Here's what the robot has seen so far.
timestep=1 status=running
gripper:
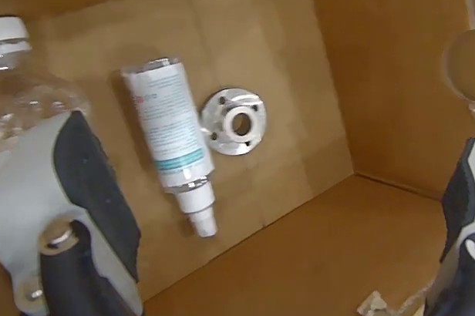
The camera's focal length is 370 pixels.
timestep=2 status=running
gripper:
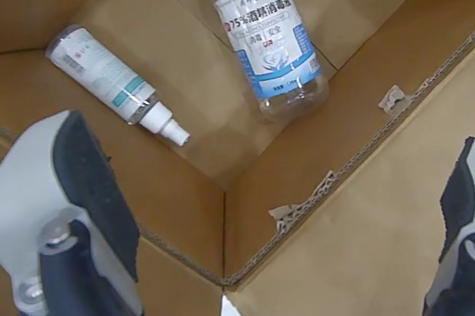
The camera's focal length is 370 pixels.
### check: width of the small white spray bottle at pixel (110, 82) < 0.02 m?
no

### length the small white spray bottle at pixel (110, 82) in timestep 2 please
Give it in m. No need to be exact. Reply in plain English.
A ruler laid along the small white spray bottle at pixel (110, 82) in timestep 2 would read about 0.14 m.

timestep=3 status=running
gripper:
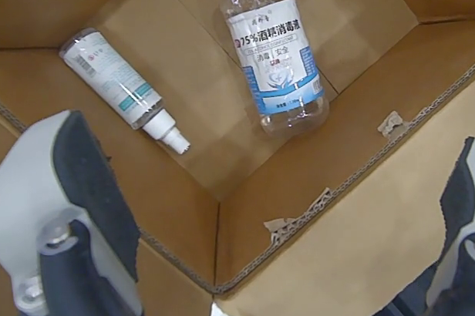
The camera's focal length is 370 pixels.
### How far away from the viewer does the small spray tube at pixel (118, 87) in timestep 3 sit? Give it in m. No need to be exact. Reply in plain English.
Looking through the camera, the small spray tube at pixel (118, 87) in timestep 3 is about 0.33 m away.

